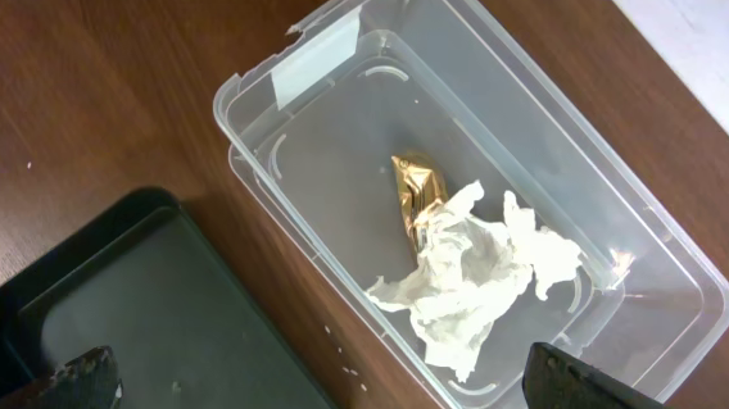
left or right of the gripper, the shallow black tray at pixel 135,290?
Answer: left
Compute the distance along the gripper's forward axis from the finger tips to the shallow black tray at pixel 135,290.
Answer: 8.1 inches
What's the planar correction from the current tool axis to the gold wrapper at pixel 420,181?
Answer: right by 3.0 inches; down by 1.8 inches
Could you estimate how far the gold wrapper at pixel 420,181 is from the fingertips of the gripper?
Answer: 10.1 inches
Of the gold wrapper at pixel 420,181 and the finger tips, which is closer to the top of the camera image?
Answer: the gold wrapper at pixel 420,181
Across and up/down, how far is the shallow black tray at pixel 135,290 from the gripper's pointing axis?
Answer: left by 6.0 inches; down by 5.0 inches
